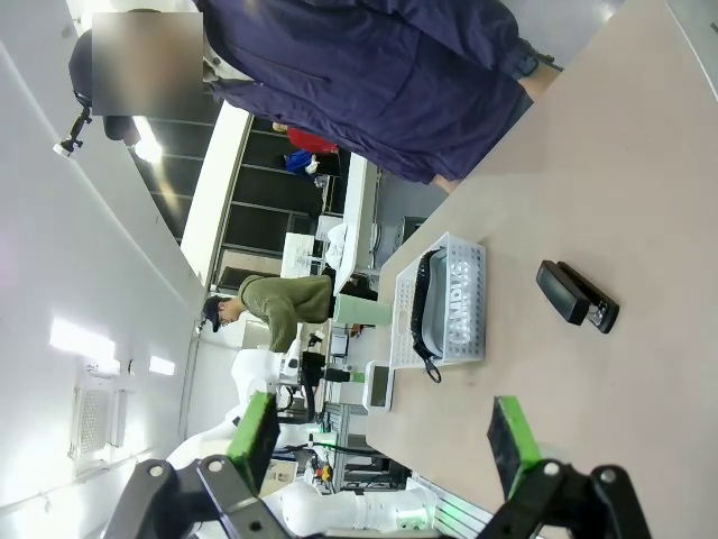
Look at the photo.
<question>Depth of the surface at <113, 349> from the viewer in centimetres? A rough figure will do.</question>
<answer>283</answer>
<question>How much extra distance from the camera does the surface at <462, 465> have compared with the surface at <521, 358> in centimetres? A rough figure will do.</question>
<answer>10</answer>
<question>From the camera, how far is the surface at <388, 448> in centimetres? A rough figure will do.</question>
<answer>99</answer>
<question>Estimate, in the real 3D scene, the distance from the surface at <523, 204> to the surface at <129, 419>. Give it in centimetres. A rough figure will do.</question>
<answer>375</answer>
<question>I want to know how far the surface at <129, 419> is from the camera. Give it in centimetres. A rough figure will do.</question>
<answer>314</answer>
